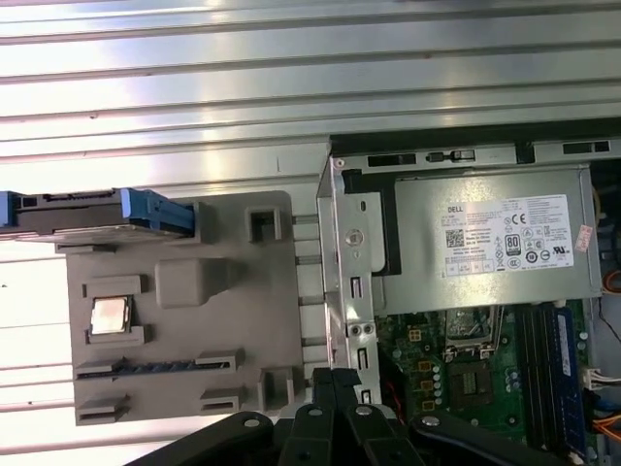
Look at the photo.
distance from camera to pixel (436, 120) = 38.6 centimeters
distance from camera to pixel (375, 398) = 20.3 centimeters
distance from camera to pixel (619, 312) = 36.8 centimeters
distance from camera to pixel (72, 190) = 37.5 centimeters
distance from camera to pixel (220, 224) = 36.8 centimeters
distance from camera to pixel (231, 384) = 36.1 centimeters
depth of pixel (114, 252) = 36.3 centimeters
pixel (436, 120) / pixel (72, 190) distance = 36.8 centimeters
